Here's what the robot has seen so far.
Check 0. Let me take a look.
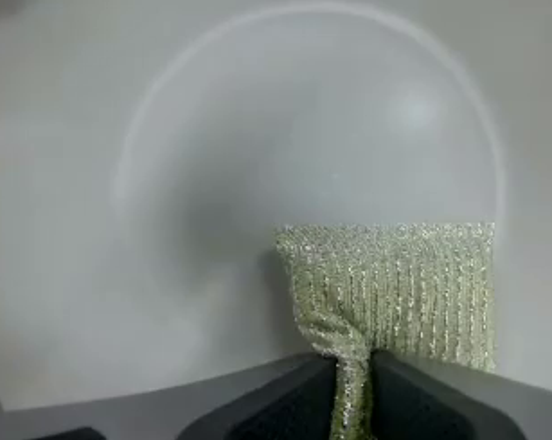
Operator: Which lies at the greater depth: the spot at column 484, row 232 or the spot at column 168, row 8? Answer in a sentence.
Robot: Given the spot at column 484, row 232 and the spot at column 168, row 8, the farther one from the lens is the spot at column 168, row 8.
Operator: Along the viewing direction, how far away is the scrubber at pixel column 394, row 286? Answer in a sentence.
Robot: The camera's distance to the scrubber at pixel column 394, row 286 comes out to 4.1 inches.
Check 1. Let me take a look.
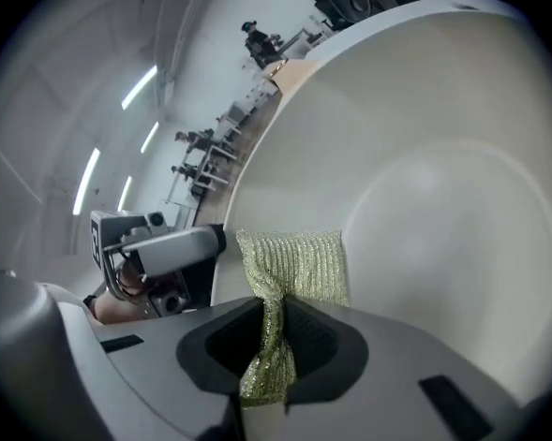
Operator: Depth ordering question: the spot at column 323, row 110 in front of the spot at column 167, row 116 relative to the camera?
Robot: Yes
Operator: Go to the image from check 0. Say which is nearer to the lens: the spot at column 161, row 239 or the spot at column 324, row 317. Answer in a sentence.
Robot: When the spot at column 161, row 239 and the spot at column 324, row 317 are compared by distance to the camera, the closer is the spot at column 324, row 317.
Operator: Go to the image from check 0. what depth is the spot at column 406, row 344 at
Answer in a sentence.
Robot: The estimated depth of the spot at column 406, row 344 from the camera is 3.9 inches.
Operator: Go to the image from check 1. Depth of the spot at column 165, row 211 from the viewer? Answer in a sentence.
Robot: The estimated depth of the spot at column 165, row 211 from the camera is 180.9 inches.
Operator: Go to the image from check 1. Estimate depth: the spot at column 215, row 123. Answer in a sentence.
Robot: The spot at column 215, row 123 appears at a camera distance of 172.6 inches.
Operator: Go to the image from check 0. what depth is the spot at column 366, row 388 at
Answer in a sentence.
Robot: In camera coordinates, the spot at column 366, row 388 has a depth of 3.7 inches.
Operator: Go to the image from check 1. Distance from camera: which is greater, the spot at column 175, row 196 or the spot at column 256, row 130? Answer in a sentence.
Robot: Looking at the spot at column 175, row 196 and the spot at column 256, row 130, the one further back is the spot at column 175, row 196.
